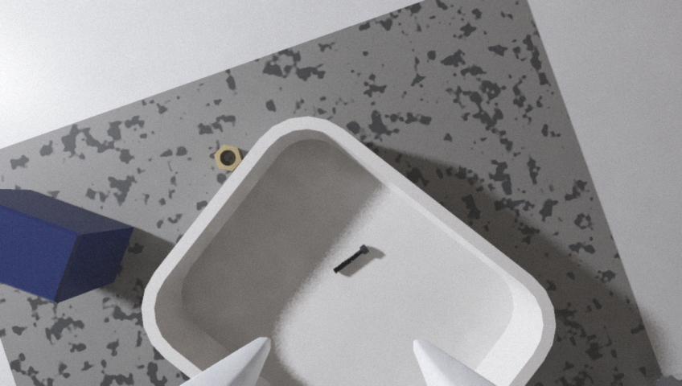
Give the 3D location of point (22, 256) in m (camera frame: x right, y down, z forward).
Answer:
(-0.170, 0.034, 0.191)

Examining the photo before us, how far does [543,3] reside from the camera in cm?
24.5

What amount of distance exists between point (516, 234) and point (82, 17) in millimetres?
331

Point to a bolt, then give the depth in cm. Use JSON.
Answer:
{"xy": [353, 257], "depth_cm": 23.5}

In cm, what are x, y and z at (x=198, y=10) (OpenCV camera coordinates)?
(-9.8, -12.5, 24.5)

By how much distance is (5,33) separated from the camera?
0.244 meters

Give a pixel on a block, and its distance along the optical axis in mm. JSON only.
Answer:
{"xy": [57, 246], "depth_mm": 191}

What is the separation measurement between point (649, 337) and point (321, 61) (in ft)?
0.951

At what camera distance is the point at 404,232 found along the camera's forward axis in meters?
0.239

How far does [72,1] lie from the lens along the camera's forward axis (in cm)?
24.5

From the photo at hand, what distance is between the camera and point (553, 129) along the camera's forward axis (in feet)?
0.798

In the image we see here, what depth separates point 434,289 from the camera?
0.239m

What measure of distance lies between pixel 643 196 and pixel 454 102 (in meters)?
0.143

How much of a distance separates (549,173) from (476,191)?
0.051 m

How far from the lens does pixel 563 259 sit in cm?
24.2

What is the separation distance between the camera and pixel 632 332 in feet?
0.792

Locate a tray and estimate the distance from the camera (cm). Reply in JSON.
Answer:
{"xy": [357, 310], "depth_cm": 23.9}

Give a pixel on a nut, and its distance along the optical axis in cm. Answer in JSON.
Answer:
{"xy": [222, 154], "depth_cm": 23.8}
